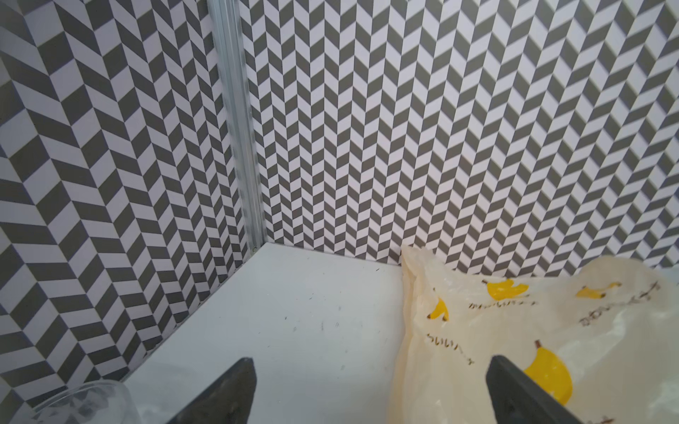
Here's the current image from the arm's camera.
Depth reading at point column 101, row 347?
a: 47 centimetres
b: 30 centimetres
b: 30 centimetres
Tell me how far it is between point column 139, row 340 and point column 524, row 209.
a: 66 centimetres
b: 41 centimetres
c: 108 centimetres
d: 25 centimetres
a: 66 centimetres
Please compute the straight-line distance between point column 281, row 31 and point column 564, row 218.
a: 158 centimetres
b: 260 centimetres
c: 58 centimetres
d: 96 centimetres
c: 58 centimetres
